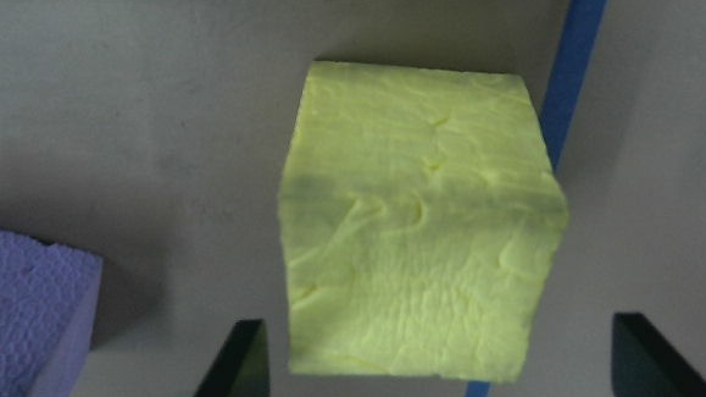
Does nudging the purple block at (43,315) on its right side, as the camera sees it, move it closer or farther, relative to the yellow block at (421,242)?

farther

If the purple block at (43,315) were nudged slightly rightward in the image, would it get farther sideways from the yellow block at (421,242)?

no

